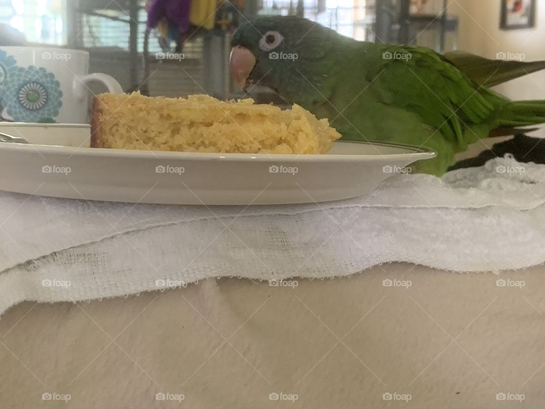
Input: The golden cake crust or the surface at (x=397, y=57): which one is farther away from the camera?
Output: the surface at (x=397, y=57)
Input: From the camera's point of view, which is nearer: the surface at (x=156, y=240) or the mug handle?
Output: the surface at (x=156, y=240)
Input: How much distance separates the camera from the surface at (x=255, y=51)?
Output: 0.384 m
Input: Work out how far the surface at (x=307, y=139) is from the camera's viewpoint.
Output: 0.268 m
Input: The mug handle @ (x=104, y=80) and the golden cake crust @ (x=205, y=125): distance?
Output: 0.147 m
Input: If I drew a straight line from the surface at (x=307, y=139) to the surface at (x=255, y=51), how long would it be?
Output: 0.138 m
